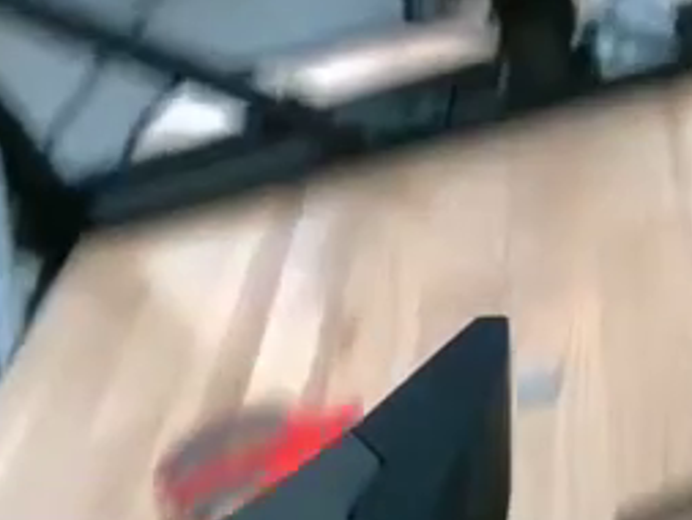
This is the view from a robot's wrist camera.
Tell me the distance between the camera and point (132, 4).

377.6 centimeters

Tell me the distance between the camera and point (490, 212).

49.6 centimeters

Tell me the distance between the camera and point (682, 116).

48.3 centimeters

Tell me the distance between the camera and point (573, 203).

46.9 centimeters

Tell me the distance between the camera and point (206, 436).

45.0 centimeters

Tell me the distance between the camera and point (649, 370).

37.0 centimeters

I need the actual distance from point (682, 116) to point (490, 212), not the on-screen one.

12.3 centimeters

